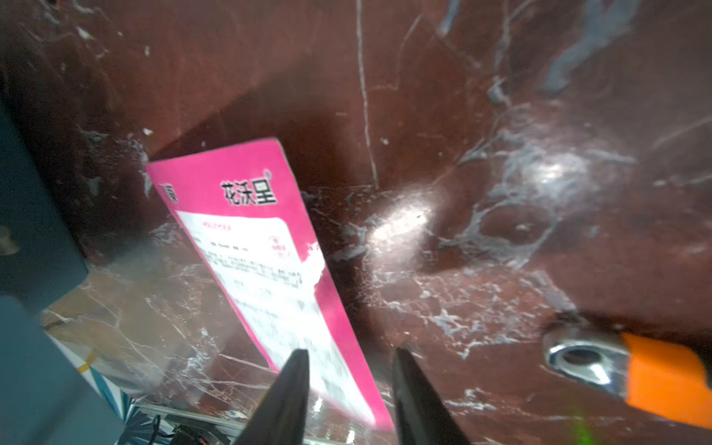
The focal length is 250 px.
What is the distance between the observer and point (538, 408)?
0.429 feet

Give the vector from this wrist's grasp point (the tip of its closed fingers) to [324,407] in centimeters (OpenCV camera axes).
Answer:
(-2.4, 10.8, 13.1)

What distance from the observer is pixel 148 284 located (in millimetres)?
220

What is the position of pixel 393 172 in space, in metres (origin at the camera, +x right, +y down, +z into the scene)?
(0.016, -0.016, 0.092)

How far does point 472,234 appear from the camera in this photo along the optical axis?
0.307ft

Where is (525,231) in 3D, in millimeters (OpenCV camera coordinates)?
(61, 4, 87)

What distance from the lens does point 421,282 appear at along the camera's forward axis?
0.114 meters

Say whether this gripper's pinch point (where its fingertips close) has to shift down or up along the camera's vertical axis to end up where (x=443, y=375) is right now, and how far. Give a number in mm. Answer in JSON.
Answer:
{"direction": "down", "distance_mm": 33}

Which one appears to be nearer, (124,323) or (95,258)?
(95,258)

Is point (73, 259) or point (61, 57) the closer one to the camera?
point (61, 57)

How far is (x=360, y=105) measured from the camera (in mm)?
84

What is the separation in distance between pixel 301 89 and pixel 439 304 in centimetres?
10.3

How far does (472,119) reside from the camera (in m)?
0.075

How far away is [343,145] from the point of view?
0.305 feet

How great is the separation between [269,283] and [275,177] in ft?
0.217

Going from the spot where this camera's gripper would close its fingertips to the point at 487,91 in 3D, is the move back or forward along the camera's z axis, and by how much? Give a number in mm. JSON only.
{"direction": "back", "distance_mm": 25}

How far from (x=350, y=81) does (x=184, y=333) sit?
0.920ft

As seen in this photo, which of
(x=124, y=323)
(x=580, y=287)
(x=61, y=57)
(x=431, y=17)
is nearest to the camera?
(x=431, y=17)

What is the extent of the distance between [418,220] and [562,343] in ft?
0.227

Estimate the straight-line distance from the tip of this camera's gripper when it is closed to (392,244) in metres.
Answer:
0.046

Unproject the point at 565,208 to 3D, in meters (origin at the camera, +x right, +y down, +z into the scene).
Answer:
(0.068, -0.003, 0.079)

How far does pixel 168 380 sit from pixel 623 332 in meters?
0.513

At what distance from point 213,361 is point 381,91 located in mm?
300

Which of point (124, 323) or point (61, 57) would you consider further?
point (124, 323)

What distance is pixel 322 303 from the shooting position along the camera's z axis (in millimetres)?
128

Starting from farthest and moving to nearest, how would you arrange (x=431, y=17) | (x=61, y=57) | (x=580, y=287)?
(x=61, y=57), (x=580, y=287), (x=431, y=17)

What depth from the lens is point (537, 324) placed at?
10.4cm
